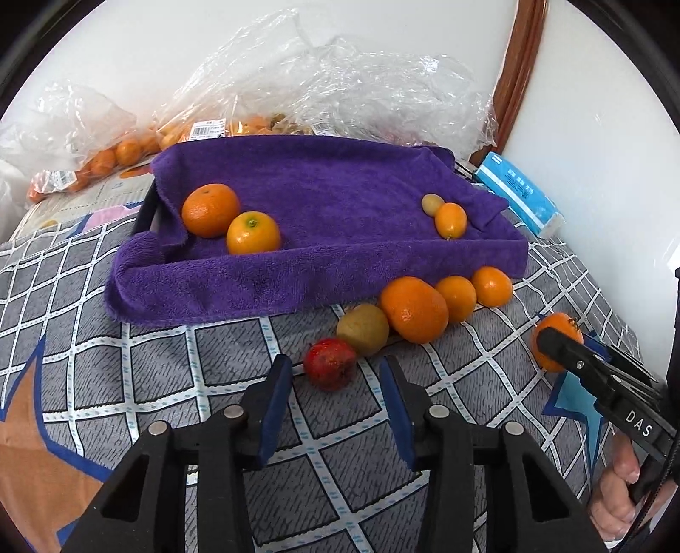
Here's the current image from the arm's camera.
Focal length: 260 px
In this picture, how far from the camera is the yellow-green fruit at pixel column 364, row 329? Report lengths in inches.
4.9 in
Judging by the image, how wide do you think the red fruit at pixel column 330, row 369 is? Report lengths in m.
0.023 m
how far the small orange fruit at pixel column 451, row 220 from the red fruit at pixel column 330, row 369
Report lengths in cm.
17.5 cm
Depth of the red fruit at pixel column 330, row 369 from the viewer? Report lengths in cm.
11.0 cm
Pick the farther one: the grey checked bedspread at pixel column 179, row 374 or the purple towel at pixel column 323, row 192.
the purple towel
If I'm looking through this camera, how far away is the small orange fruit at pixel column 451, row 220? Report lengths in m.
0.210 m
